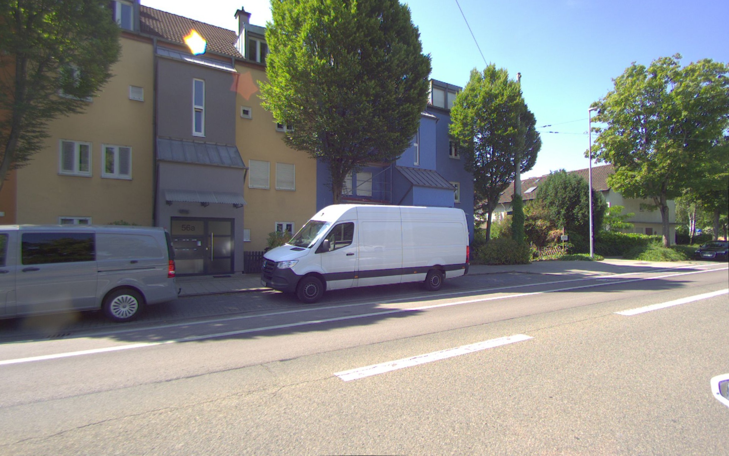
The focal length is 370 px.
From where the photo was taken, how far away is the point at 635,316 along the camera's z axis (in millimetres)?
6624

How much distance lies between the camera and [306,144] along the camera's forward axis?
51.3 ft

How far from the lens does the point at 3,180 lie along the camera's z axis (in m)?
10.7

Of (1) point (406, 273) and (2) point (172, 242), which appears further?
(1) point (406, 273)

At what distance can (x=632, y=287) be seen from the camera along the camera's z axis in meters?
10.6

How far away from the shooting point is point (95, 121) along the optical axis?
1407 cm

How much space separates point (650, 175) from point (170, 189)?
31.0m

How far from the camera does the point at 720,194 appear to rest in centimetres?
3488

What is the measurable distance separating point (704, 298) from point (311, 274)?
9320 millimetres

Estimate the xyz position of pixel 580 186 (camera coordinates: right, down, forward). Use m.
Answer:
(16.50, -3.32, 28.98)

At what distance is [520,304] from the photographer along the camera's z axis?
8.09m

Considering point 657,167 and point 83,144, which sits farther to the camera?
point 657,167

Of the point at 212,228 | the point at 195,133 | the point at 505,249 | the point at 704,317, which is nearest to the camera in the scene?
the point at 704,317

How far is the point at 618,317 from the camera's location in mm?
6642

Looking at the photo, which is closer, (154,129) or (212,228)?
(212,228)

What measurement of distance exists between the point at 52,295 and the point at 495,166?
786 inches

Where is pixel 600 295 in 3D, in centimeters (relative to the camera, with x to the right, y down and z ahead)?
(571, 153, 917)

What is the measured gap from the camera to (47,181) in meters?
13.3

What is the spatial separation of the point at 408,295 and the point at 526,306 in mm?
3345

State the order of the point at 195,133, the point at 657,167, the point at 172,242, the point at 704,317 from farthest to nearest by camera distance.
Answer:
the point at 657,167 > the point at 195,133 > the point at 172,242 > the point at 704,317

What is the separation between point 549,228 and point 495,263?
12.8 meters

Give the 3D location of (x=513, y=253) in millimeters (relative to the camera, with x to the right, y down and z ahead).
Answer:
(8206, 1226, 20974)

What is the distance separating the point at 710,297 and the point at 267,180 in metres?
16.0
